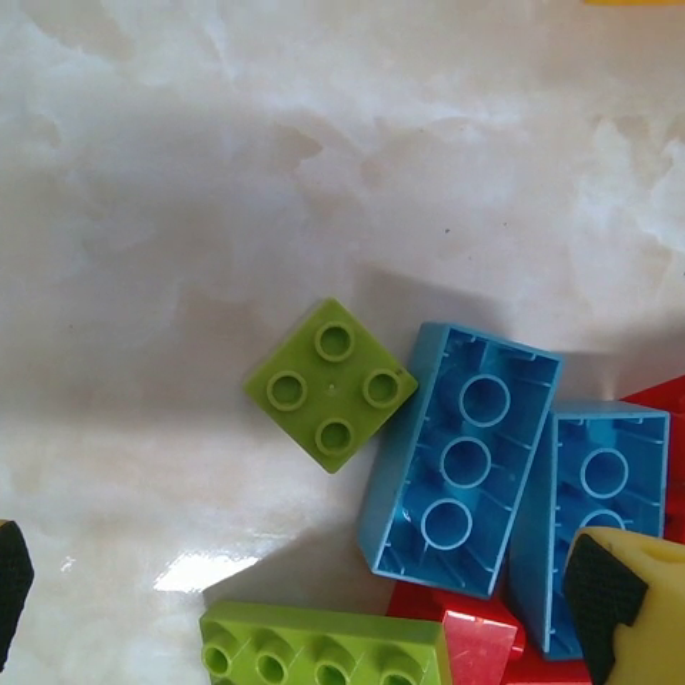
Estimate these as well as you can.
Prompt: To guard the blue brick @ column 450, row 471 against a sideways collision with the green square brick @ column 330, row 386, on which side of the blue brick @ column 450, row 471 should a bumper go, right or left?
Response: left

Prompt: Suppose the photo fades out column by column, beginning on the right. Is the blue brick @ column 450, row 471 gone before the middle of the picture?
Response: yes

